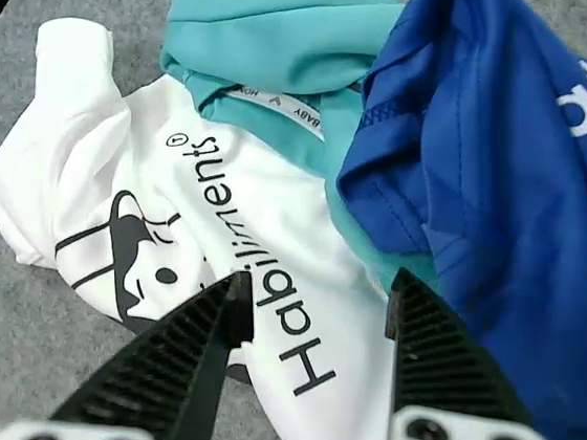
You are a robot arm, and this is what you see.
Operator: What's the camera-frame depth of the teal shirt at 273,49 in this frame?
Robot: 21.3 cm
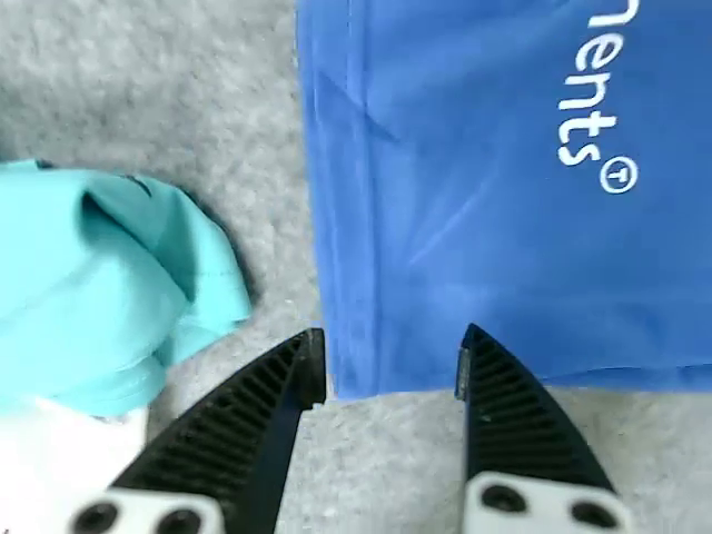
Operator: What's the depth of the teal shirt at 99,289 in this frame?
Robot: 15.4 cm
